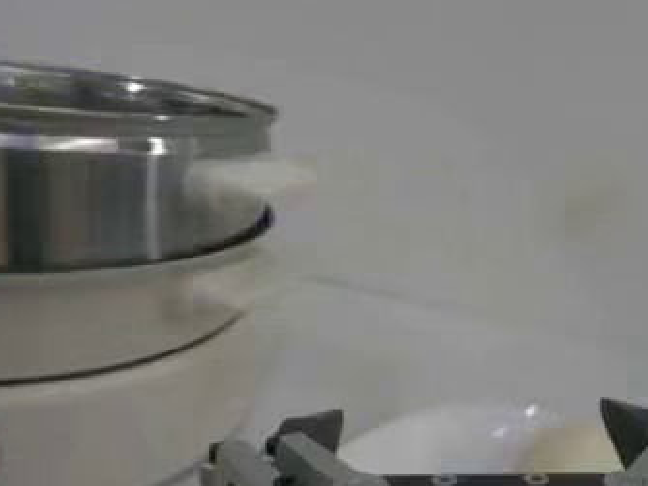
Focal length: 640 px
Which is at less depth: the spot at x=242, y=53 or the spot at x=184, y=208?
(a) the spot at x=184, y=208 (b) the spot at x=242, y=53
(a) the spot at x=184, y=208
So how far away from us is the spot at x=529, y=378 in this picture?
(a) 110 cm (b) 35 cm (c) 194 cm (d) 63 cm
(d) 63 cm
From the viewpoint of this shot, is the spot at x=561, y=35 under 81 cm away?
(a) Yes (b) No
(a) Yes
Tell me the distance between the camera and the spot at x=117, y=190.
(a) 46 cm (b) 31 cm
(b) 31 cm
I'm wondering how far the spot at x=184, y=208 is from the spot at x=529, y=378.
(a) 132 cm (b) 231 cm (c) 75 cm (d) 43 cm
(d) 43 cm
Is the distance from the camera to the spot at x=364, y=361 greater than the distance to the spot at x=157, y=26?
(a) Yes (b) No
(b) No
